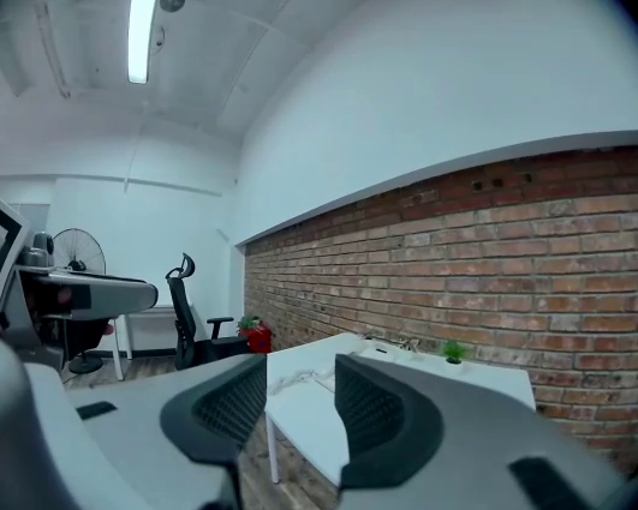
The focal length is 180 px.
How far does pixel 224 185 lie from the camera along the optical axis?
2167 millimetres

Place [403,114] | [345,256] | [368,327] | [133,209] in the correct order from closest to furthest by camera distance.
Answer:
[403,114], [368,327], [345,256], [133,209]

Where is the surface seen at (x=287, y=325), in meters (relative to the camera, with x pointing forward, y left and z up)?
(1.310, 0.234, -0.543)

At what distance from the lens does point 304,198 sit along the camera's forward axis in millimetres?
1054

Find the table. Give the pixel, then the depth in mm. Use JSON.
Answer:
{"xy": [312, 418], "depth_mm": 301}

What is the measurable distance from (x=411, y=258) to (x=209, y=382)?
773mm

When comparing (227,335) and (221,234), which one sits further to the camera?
(221,234)

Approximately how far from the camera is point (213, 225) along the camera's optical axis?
204.3 cm

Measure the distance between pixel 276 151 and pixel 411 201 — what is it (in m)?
1.194

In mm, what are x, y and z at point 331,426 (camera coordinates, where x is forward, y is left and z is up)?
(277, -33, -340)

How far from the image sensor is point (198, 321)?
1781 millimetres

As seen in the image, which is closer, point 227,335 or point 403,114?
point 403,114

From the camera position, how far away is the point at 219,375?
69 millimetres

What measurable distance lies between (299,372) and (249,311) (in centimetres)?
167.8

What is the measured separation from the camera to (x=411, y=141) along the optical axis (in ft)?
1.929

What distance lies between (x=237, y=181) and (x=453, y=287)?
2.579 metres

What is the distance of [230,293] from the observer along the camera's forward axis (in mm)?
2037

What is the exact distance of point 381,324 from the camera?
0.767m
